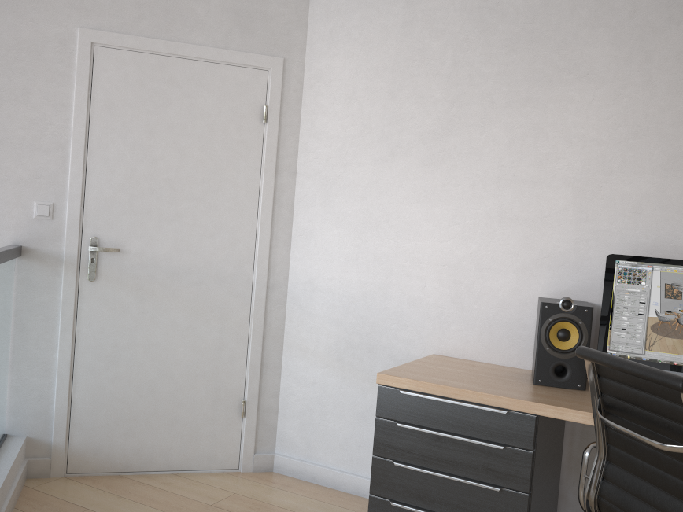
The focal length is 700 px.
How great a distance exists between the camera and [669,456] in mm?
1940

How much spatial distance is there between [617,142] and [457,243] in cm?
80

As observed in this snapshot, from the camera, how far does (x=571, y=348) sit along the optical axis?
268 centimetres

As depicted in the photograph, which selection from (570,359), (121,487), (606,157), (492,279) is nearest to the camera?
(570,359)

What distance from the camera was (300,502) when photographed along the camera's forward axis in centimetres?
328

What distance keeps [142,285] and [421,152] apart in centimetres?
149

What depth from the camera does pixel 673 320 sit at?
2.60 meters

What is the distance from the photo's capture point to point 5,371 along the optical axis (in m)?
3.21

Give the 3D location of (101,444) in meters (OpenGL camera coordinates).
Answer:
(-1.17, -0.92, -3.42)

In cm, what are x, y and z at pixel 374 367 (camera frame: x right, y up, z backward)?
(16, -54, -338)

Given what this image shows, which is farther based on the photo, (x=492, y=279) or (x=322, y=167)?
(x=322, y=167)

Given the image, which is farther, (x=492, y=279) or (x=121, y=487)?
(x=121, y=487)

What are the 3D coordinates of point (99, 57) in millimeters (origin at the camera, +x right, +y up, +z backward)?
(-1139, 938, -3307)

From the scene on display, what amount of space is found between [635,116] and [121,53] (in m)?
2.33

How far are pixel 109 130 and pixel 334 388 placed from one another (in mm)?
1657

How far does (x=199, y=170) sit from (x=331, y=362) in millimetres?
1162

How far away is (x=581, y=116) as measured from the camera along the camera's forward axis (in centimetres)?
292

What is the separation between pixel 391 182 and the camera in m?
3.34

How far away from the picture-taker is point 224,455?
359cm

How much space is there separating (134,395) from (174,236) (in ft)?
2.64

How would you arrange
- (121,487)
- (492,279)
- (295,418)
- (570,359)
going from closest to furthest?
1. (570,359)
2. (492,279)
3. (121,487)
4. (295,418)

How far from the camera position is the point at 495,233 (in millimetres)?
3095

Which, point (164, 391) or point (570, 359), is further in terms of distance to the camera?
point (164, 391)
